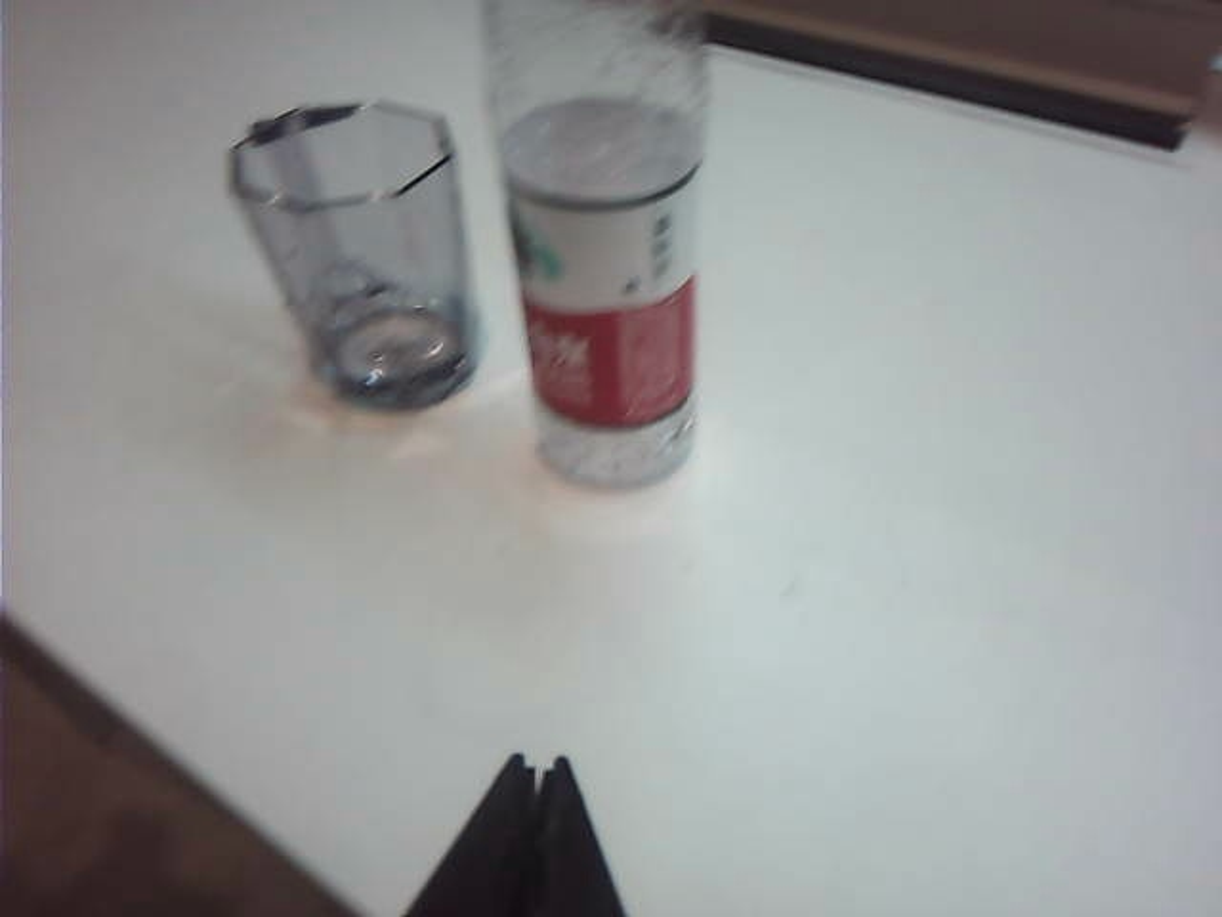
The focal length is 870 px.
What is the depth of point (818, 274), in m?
0.42
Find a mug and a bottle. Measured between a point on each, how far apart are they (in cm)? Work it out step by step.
Mug: pixel (373, 260), depth: about 30.6 cm
Bottle: pixel (606, 287), depth: about 25.7 cm
Difference in the image plane: about 8.5 cm
Depth difference = 30.6 - 25.7 = 4.9 cm
Distance = sqrt(difference in the image plane^2 + depth difference^2) = sqrt(8.5^2 + 4.9^2) = 9.8 cm
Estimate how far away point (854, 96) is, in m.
0.56
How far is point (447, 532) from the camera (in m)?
0.32
